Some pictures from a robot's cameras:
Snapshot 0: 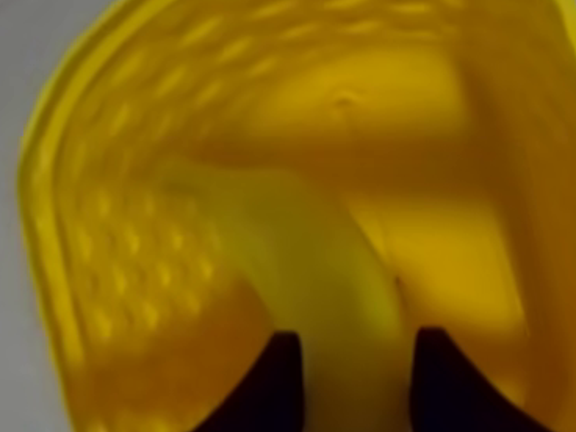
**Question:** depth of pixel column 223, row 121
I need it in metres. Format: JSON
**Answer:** {"estimate_m": 0.262}

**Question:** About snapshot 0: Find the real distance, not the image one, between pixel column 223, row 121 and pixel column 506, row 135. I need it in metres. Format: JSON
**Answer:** {"estimate_m": 0.120}

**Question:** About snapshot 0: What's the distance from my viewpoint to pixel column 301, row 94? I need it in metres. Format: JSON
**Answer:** {"estimate_m": 0.266}

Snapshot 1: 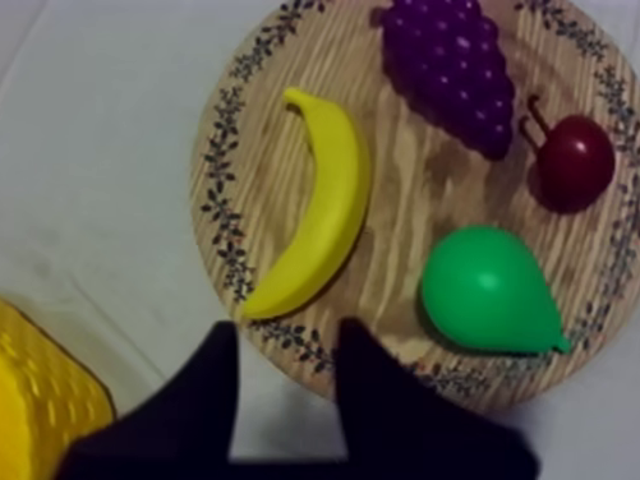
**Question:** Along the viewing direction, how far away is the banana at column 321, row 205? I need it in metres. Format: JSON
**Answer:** {"estimate_m": 0.297}

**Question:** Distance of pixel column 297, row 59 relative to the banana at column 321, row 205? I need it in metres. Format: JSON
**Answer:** {"estimate_m": 0.130}

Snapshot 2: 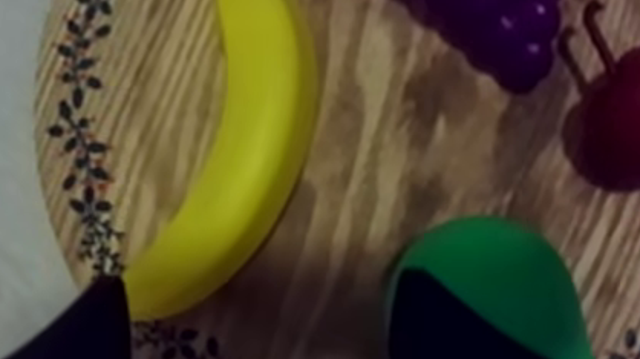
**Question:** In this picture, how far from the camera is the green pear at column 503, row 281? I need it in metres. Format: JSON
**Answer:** {"estimate_m": 0.175}

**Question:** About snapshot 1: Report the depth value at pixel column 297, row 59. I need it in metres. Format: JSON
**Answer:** {"estimate_m": 0.355}

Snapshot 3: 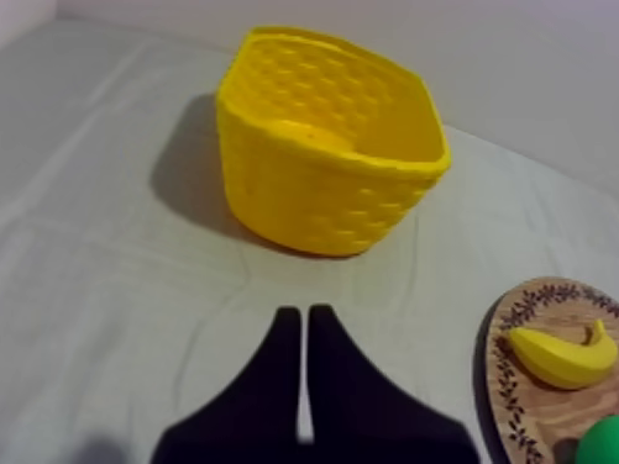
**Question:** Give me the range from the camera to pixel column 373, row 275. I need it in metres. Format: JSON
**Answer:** {"estimate_m": 0.417}

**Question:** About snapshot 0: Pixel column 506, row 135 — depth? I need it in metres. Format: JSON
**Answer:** {"estimate_m": 0.233}

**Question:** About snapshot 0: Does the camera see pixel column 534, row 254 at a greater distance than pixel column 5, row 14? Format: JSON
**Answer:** {"estimate": false}

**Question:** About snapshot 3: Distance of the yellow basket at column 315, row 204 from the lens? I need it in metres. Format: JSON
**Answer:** {"estimate_m": 0.355}

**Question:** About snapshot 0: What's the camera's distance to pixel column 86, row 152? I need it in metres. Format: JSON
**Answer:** {"estimate_m": 0.220}

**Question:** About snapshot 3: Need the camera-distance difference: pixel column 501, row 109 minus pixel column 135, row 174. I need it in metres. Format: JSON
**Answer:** {"estimate_m": 0.258}

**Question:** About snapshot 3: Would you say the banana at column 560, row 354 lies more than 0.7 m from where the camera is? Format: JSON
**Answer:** {"estimate": false}

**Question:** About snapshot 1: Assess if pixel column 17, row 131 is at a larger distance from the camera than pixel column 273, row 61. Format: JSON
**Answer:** {"estimate": true}

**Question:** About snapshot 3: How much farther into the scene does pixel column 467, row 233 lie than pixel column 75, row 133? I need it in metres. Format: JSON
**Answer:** {"estimate_m": 0.072}

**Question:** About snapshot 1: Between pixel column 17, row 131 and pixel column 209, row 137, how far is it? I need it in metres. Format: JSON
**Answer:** {"estimate_m": 0.249}

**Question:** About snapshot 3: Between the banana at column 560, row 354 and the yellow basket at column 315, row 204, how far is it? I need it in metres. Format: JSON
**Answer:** {"estimate_m": 0.241}

